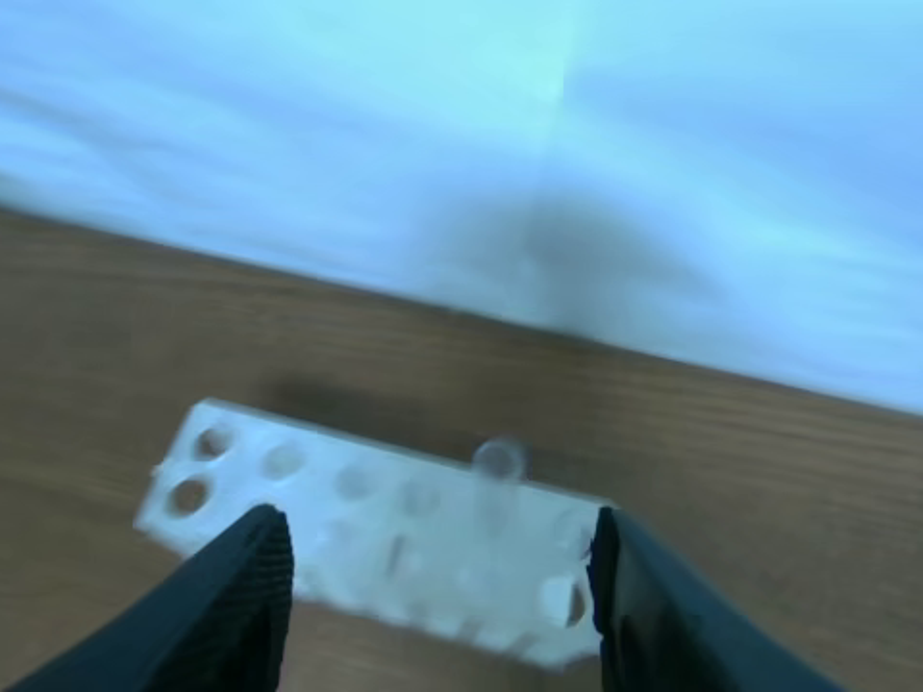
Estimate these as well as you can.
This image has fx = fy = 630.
Prompt: Estimate depth: the rack @ (383, 529).
Response: The camera is 24.2cm from the rack @ (383, 529).

Prompt: Is the rack @ (383, 529) further left than the gripper is? True or false?
Response: True

